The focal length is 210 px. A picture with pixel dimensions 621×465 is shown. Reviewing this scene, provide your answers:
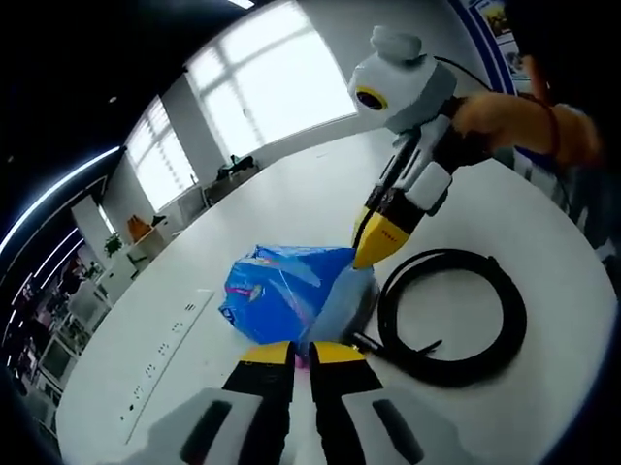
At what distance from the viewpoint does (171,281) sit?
0.414 meters

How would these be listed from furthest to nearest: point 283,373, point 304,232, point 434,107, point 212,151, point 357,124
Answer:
point 212,151 → point 357,124 → point 304,232 → point 434,107 → point 283,373

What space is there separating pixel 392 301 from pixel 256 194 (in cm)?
71.0

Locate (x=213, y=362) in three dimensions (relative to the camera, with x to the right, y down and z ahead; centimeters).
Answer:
(-10.2, 12.8, 18.2)

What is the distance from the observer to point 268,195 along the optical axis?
2.193 feet

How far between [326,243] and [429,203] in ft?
0.605

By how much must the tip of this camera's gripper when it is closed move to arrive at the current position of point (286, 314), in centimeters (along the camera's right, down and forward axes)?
(-1.2, -0.1, 1.8)

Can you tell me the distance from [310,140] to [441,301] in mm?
2223

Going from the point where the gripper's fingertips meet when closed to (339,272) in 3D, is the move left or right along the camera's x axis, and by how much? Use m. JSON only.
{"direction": "right", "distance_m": 0.026}

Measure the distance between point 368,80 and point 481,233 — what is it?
0.205 meters

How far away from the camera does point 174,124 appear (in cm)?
223.3

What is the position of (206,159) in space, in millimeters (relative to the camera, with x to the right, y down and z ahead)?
(-1424, -1217, 2474)

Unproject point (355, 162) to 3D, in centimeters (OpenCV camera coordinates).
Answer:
(15.5, -26.7, 61.0)

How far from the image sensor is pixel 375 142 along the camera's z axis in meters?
0.790

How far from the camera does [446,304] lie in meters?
0.141

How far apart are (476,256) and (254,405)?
20.9 centimetres

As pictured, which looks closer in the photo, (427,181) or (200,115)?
(427,181)

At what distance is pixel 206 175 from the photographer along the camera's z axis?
2618 mm

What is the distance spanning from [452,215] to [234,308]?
0.284 meters

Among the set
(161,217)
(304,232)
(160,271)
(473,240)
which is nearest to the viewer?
(473,240)

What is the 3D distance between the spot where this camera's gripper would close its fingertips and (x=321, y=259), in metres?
0.051

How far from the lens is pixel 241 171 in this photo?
2050 millimetres

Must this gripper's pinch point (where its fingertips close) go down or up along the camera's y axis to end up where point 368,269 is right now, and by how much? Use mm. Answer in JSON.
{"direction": "up", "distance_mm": 30}

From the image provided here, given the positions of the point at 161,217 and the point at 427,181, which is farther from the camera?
the point at 161,217

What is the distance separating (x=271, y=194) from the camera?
2.180 ft

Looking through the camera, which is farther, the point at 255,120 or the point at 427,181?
the point at 255,120

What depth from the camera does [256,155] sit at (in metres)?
2.284
